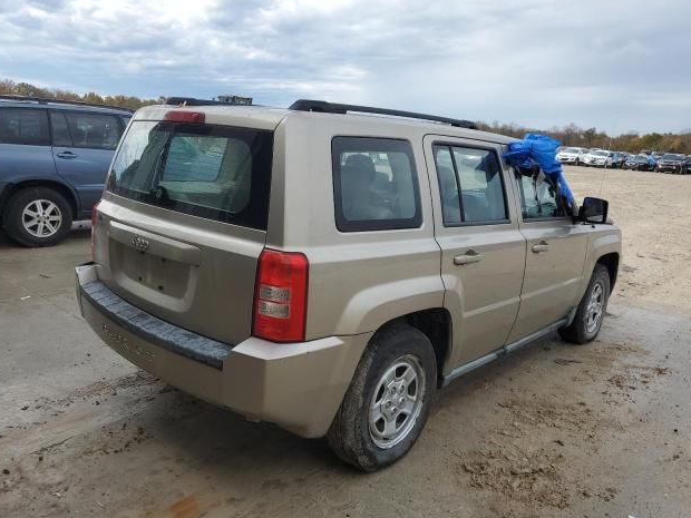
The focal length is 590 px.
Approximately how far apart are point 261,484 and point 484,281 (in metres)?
1.70

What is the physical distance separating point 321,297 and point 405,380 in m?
0.93

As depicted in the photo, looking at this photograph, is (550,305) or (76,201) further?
(76,201)

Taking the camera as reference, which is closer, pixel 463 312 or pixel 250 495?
pixel 250 495

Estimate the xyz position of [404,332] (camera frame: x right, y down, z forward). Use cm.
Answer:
(30, 38, 309)

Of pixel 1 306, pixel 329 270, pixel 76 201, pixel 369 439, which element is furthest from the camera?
pixel 76 201

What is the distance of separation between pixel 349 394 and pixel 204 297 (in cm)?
84

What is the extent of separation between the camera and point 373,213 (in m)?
2.90

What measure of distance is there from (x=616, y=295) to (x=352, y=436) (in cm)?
540

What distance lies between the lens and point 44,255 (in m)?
7.35

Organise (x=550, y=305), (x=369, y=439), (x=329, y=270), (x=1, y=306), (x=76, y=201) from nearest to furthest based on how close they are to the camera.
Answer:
(x=329, y=270), (x=369, y=439), (x=550, y=305), (x=1, y=306), (x=76, y=201)

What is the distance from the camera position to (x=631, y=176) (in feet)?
115

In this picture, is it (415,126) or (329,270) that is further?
(415,126)

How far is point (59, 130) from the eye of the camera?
25.9 feet

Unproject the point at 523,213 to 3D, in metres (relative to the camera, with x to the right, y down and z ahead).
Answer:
(1.20, -0.31, 3.99)

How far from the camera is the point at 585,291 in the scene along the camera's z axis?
16.6ft

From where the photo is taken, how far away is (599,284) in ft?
17.6

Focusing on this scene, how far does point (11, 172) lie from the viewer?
7.33 m

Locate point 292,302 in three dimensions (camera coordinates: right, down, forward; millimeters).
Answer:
(-225, 184, 2510)

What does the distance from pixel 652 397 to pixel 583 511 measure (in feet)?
5.82

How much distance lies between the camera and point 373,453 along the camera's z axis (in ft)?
10.1

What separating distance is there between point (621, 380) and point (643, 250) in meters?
6.42

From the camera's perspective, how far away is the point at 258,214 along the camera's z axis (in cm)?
260
